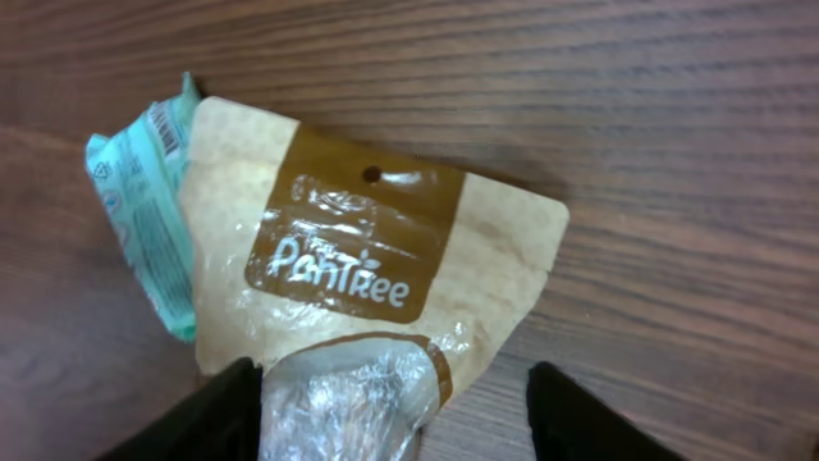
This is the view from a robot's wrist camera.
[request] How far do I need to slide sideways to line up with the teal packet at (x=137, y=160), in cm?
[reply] left: 13.8 cm
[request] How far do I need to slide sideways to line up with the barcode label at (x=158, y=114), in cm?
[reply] left: 12.4 cm
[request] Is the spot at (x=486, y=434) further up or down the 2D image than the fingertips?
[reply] down
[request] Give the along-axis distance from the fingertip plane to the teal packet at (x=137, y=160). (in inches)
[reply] approx. 5.2 in
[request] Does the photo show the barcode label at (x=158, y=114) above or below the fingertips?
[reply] above
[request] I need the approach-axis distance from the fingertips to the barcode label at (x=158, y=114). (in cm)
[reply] approx. 13.8 cm
